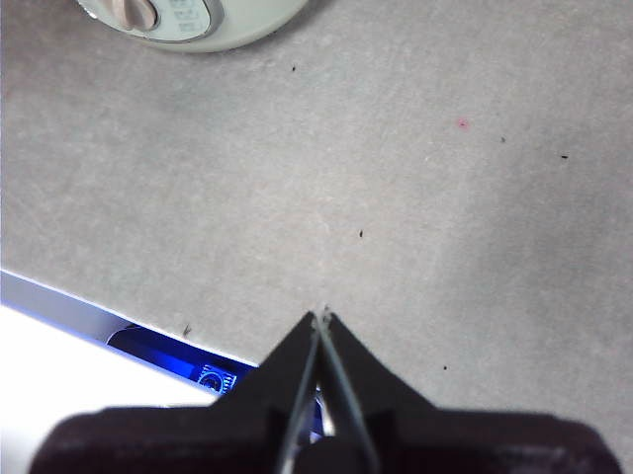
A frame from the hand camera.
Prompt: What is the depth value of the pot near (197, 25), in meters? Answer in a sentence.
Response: From where the picture was taken, the pot near (197, 25) is about 0.344 m away.

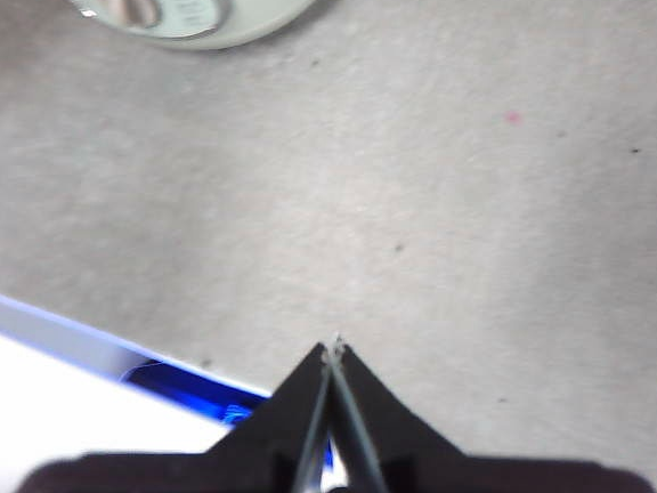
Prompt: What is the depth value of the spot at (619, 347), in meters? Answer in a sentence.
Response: From where the picture was taken, the spot at (619, 347) is about 0.342 m away.

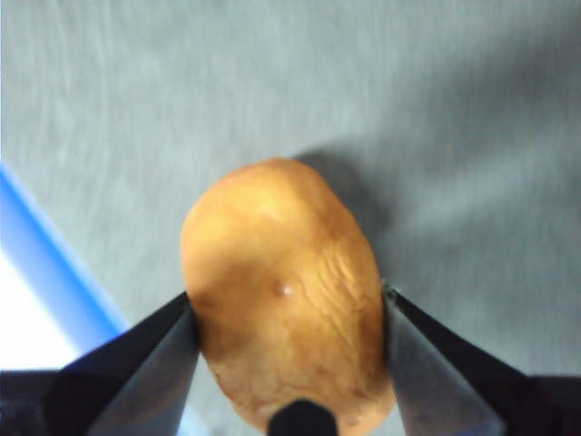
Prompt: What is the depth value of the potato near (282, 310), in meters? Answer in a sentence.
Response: From where the picture was taken, the potato near (282, 310) is about 0.101 m away.

